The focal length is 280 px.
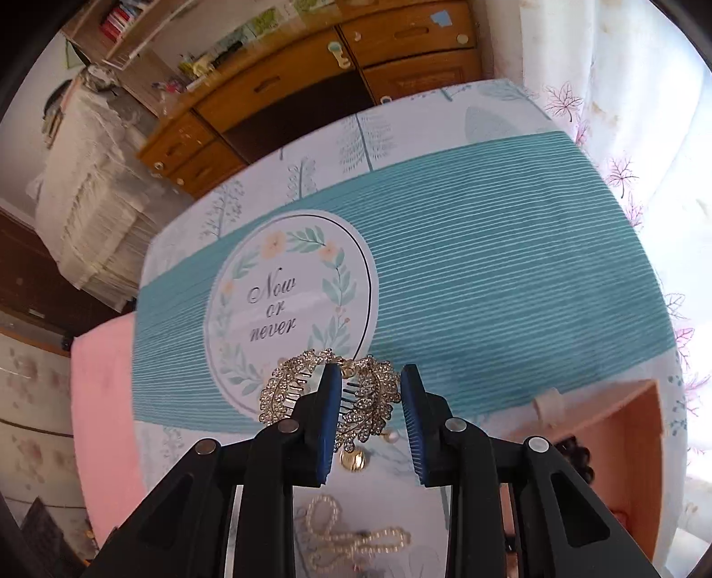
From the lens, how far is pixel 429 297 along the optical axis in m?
0.194

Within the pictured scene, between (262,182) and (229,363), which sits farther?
(262,182)

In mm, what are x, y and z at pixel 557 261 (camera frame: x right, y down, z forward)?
(148, -23, 163)

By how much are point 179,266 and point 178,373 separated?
15.9cm

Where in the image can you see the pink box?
(646, 429)

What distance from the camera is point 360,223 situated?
0.241 meters

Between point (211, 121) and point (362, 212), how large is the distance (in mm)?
810

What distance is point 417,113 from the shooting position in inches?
10.58

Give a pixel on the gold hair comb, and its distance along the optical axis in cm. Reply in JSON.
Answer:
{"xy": [376, 398], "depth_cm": 12.9}

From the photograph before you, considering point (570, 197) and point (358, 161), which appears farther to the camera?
point (358, 161)

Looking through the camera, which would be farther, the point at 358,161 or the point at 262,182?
the point at 262,182

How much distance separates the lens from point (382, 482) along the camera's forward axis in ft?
0.522

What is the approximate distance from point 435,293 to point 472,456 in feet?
0.468

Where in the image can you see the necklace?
(353, 537)

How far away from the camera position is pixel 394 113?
28.3 cm

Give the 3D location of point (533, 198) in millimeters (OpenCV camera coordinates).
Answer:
(146, -79, 186)

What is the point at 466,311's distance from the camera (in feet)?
0.592

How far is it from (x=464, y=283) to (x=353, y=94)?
0.754m

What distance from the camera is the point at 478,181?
210 millimetres

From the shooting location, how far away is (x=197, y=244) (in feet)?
1.128
